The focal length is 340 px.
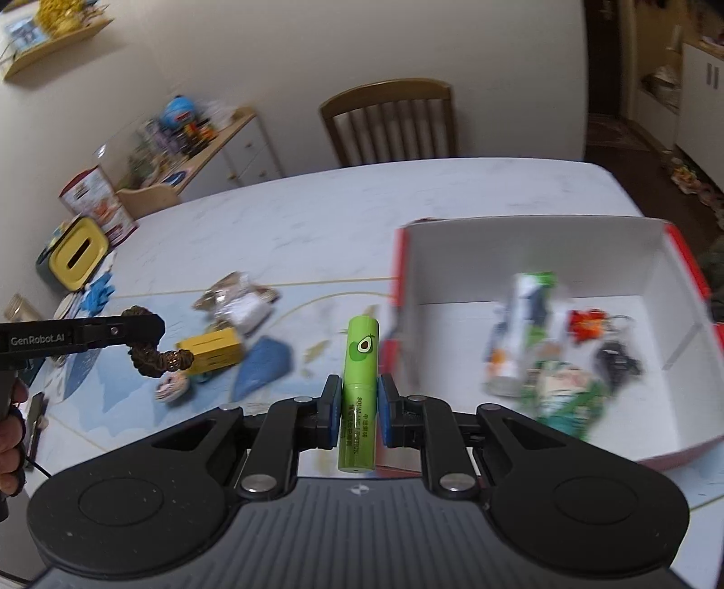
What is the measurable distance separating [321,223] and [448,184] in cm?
21.5

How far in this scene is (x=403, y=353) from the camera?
0.808 ft

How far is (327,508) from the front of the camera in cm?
5.0

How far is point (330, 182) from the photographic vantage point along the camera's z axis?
607 millimetres

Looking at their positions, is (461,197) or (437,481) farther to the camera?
(461,197)

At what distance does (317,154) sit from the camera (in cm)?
128.9

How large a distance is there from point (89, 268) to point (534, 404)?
952 mm

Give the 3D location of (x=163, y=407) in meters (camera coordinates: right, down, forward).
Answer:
(-0.252, 0.135, 0.369)

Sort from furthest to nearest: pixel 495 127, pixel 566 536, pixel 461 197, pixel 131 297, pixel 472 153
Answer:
pixel 472 153 > pixel 495 127 > pixel 131 297 > pixel 461 197 > pixel 566 536

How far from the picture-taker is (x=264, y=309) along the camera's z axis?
1.353 ft

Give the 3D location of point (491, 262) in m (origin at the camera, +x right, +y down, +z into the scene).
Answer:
(0.129, -0.039, 0.310)

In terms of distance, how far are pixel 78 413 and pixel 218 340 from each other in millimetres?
340

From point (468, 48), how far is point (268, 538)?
1275 mm

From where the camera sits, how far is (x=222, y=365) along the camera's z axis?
373 millimetres

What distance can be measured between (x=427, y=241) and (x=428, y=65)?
1.008 meters

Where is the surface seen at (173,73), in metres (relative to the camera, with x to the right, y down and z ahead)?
(-0.761, -0.938, 0.999)

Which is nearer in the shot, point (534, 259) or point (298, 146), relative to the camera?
point (534, 259)

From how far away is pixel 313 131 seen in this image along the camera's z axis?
121.0cm

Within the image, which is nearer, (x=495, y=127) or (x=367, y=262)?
(x=367, y=262)

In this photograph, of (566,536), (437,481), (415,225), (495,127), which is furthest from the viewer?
(495,127)

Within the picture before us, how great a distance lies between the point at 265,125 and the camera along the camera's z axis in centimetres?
120.1

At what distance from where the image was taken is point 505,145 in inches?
44.38

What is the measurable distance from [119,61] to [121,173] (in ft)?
1.673
